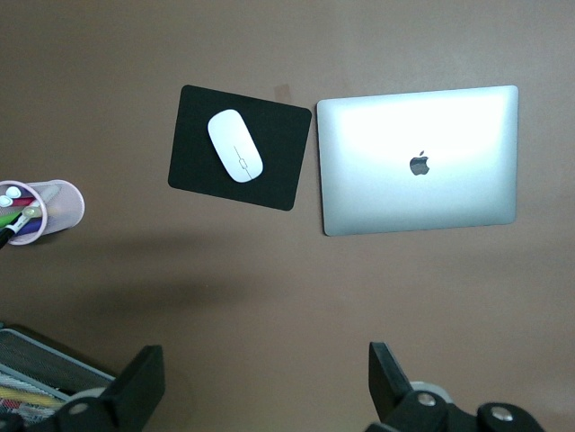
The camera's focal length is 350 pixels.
Prompt: What is the separation between the fingertips and the laptop located at 411,161?
Response: I estimate 44.7cm.

Prompt: What's the depth to the white mouse located at 232,141?
Response: That's 52.3cm.

Prompt: How far ahead of your fingertips is the black mousepad located at 278,126, counting only the way the gripper faces?
Response: 39.2cm in the pointing direction.

Prompt: The white mouse located at 232,141: lateral and vertical shift needed to align the TCP?
Response: Translate 7.8cm left and 14.7cm up.

